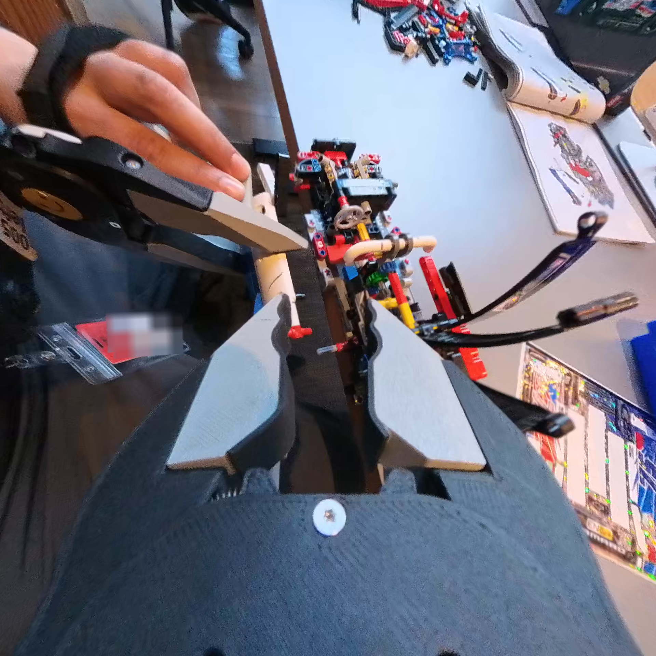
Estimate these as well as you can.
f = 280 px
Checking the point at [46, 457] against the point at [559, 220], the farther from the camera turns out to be the point at [559, 220].
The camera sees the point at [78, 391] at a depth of 24.1 centimetres.
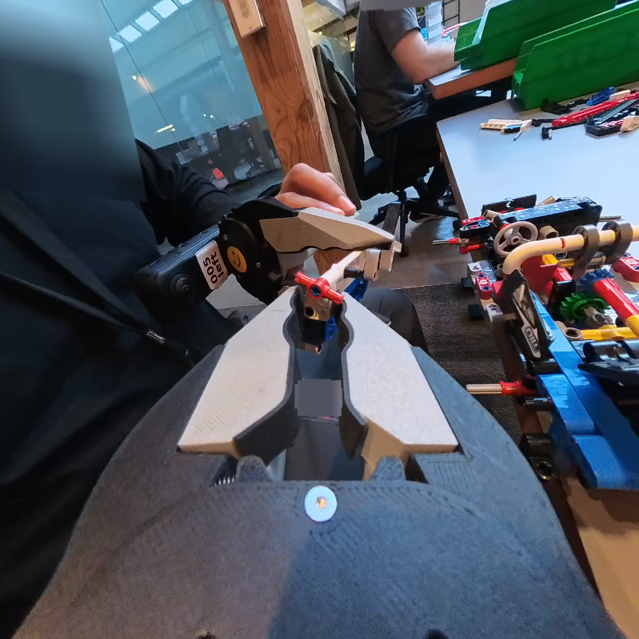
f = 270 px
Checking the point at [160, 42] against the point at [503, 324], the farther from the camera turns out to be the point at [160, 42].
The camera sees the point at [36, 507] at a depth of 17.4 centimetres.
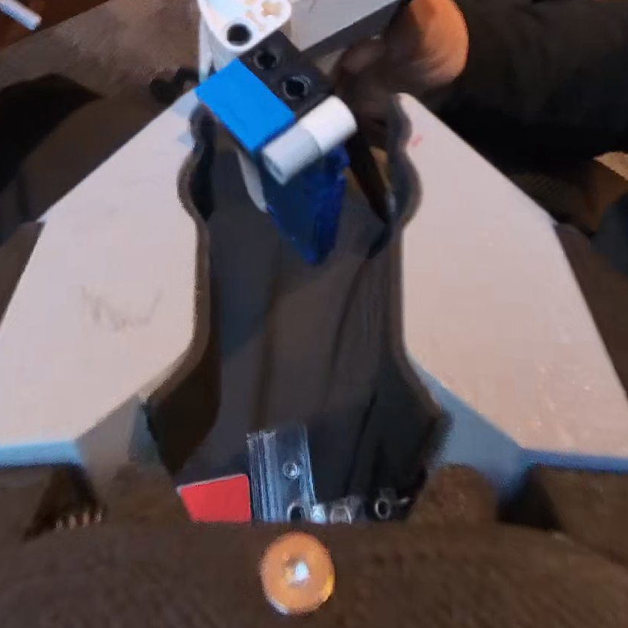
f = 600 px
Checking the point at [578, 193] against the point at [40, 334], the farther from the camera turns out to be the point at [578, 193].
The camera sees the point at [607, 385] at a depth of 7.4 centimetres.
